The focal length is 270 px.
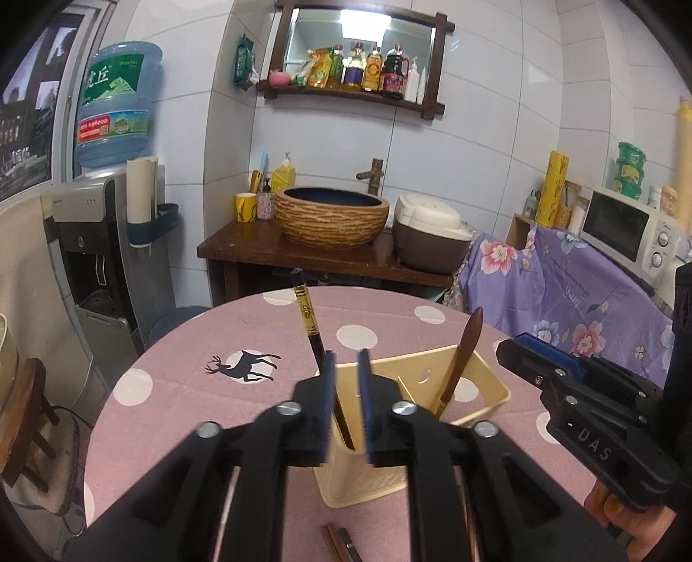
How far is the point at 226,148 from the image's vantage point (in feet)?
2.497

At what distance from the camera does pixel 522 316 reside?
2.372ft

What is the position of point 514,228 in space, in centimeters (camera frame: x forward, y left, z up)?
(112.5, -84.5, 31.4)

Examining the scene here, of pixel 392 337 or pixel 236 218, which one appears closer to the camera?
pixel 392 337

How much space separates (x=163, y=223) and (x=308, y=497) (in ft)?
2.379

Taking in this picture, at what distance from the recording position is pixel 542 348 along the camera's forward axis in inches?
5.55

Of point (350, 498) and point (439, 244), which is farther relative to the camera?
point (439, 244)

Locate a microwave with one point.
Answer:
[626, 225]

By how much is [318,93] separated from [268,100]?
223 millimetres

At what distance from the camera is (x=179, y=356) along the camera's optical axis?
341mm

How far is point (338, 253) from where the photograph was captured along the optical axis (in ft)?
2.558

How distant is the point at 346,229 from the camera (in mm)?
740

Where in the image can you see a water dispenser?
(100,241)

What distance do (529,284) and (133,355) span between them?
1348 millimetres

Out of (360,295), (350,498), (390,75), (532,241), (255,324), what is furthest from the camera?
(532,241)

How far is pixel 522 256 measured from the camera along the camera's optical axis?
756 mm

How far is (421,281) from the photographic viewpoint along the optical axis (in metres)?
0.760

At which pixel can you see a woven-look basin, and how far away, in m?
(331,215), 0.708 m

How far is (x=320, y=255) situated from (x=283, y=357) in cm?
42.3

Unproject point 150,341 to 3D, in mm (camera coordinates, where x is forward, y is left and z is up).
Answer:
(683, 643, -169)

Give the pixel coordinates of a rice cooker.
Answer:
(430, 233)
